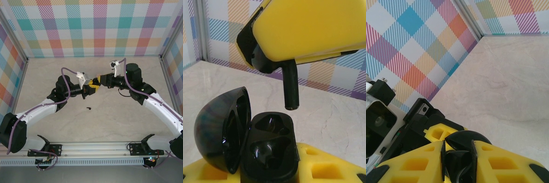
How far is point (224, 44) from where the picture was taken?
about 0.772 m

How far is the black earbud at (291, 85) from where the picture was taken?
about 0.075 m

How far is the black charging case at (270, 153) from where the picture was taken?
about 0.069 m

How far is point (324, 83) from where the picture was taken?
about 0.724 m

How far is point (186, 90) from where the picture was taken?
about 0.573 m

How far is point (280, 137) from where the picture was taken?
about 0.075 m

Compute the norm of the vector from the black charging case at (270, 153) to point (186, 90).
about 0.578 m

Which of the two, point (184, 10) or point (287, 151), is further from the camera?
point (184, 10)

